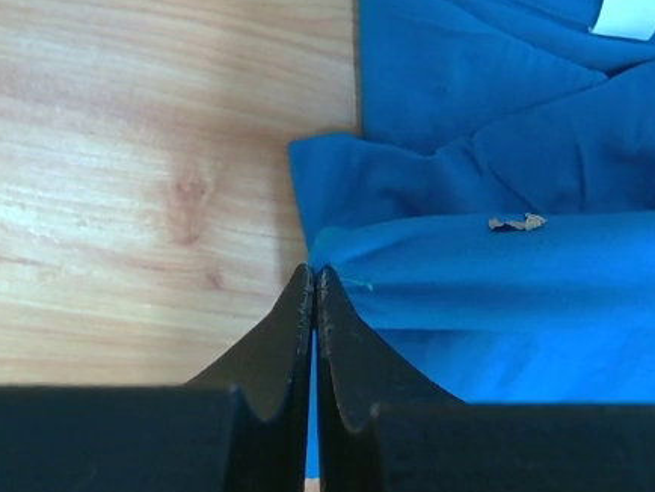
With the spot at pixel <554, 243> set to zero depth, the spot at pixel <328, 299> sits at -0.044 metres.
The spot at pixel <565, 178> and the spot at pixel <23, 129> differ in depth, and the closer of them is the spot at pixel <23, 129>.
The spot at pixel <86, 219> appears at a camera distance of 0.202 metres.
